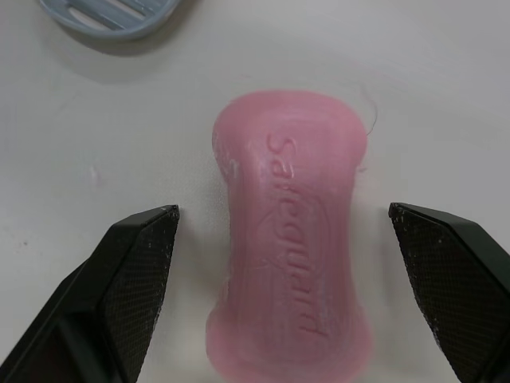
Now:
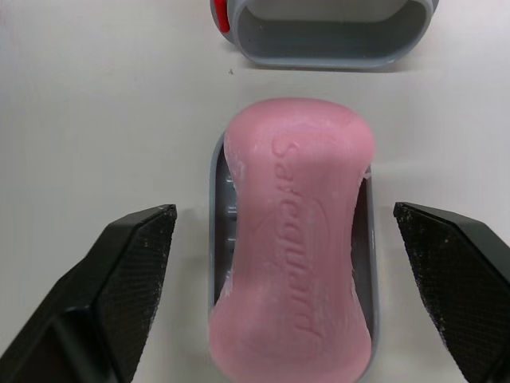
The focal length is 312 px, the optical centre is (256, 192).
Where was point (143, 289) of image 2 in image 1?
on the gripper
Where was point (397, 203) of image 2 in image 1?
on the gripper
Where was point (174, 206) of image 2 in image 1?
on the gripper
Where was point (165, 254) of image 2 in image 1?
on the gripper
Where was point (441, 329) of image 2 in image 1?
on the gripper
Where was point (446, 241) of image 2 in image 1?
on the gripper
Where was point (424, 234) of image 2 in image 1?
on the gripper
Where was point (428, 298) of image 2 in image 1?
on the gripper
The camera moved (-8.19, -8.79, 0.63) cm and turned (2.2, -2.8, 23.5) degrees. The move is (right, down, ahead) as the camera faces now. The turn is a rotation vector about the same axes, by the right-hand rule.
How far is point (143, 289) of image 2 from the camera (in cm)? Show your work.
Match in image 1: it moves with the camera, so can't triangulate
Estimated depth ~ 7.2 cm
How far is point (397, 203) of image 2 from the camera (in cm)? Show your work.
Match in image 1: it moves with the camera, so can't triangulate
Estimated depth ~ 9.9 cm
